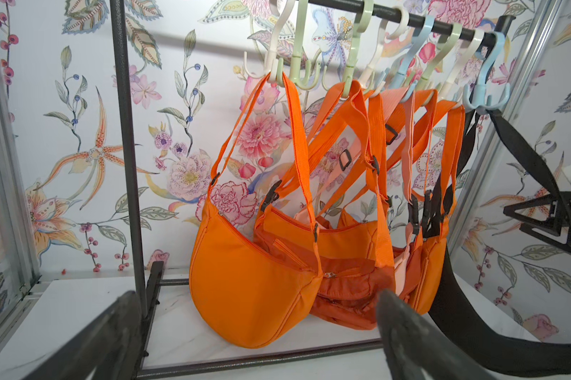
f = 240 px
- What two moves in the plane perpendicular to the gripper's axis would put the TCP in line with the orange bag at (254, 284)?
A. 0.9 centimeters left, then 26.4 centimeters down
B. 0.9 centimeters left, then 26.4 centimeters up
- A
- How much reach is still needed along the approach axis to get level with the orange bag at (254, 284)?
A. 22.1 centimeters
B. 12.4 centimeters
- A
